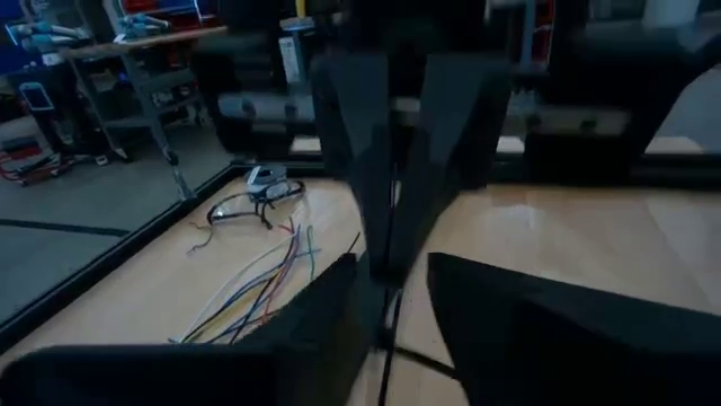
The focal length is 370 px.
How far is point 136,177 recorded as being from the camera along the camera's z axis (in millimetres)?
2955

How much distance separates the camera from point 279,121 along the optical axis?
17.8 centimetres

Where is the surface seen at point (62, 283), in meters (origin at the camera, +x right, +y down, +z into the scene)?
(-0.332, 0.085, 0.399)

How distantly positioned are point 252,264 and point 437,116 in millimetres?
343

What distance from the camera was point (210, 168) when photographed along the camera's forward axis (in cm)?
291.0

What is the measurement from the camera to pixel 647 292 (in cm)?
31.1

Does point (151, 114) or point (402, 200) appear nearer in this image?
point (402, 200)

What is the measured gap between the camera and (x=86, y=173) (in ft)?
10.440

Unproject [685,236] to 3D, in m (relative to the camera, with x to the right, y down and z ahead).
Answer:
(0.327, 0.030, 0.365)

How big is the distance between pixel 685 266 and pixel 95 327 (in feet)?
1.854

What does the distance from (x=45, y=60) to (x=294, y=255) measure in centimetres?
370.9

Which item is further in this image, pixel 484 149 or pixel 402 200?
pixel 484 149

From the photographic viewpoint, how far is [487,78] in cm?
12.6

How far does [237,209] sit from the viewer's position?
1.705 ft

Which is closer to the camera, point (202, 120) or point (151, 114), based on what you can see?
point (151, 114)

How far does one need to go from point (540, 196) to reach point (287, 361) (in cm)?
48.3

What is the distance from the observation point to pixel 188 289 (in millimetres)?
391

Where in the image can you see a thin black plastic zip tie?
(390, 319)
